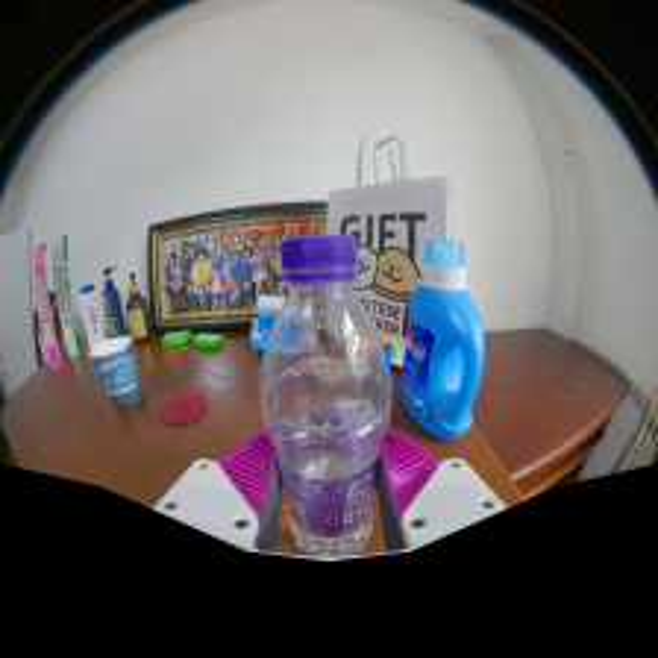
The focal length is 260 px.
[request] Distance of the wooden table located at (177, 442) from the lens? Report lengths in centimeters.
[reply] 27
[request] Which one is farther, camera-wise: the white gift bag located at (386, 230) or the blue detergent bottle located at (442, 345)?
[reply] white gift bag
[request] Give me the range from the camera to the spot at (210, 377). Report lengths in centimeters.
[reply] 45
